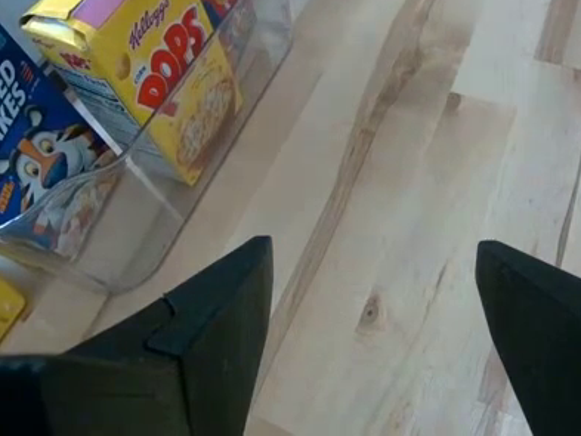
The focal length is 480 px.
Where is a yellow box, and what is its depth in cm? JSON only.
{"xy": [119, 30], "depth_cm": 21.1}
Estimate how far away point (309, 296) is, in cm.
25.8
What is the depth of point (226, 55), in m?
0.29
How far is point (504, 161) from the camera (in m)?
0.28
